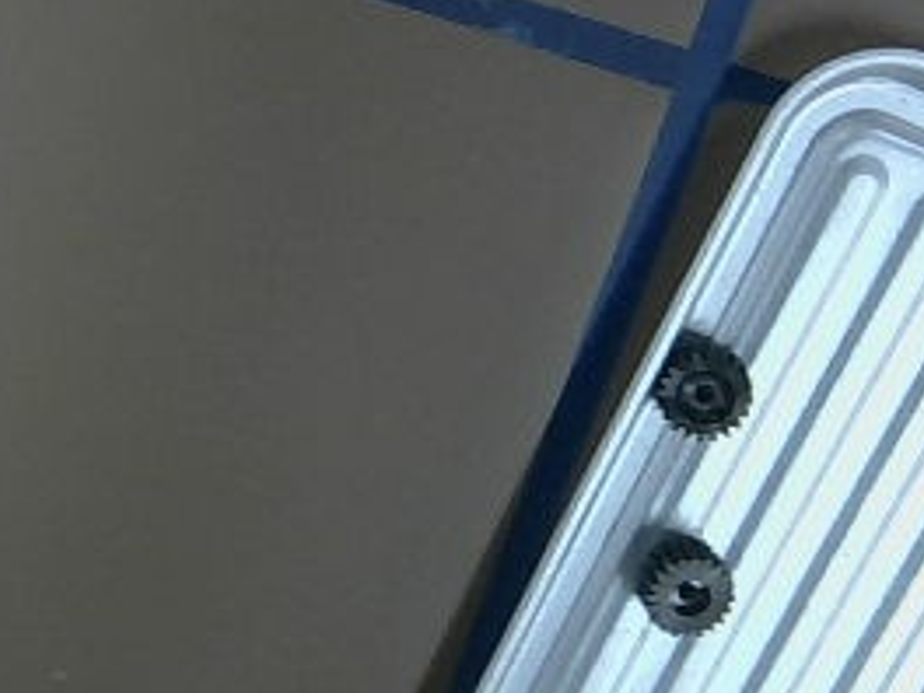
Input: I'd like to know the width of the small black bearing gear at pixel (705, 393). Use cm. Just the number.
Output: 2.1
